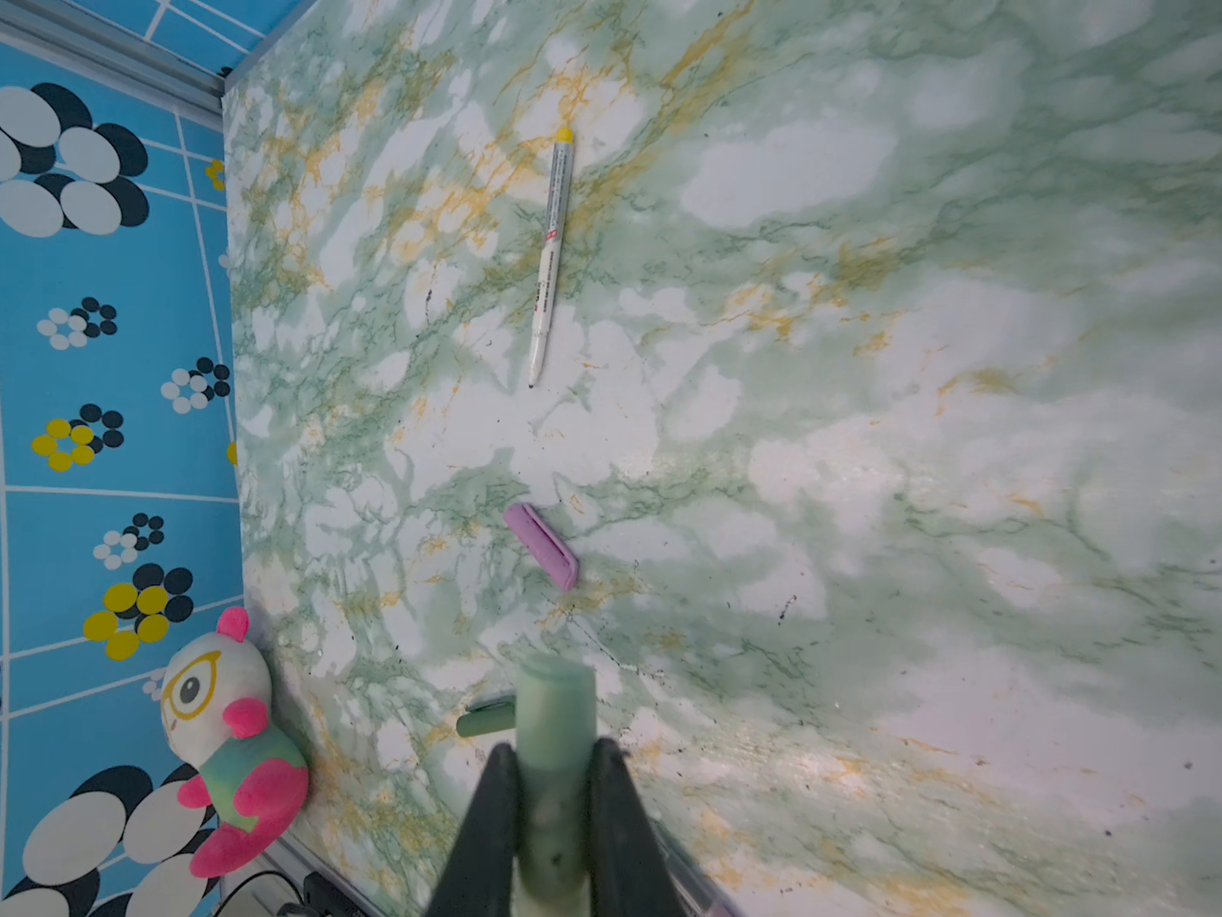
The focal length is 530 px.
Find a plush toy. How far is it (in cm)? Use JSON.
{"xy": [224, 736], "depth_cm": 47.3}
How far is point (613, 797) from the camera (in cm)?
7.6
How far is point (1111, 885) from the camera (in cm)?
17.4
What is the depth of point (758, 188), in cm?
23.4
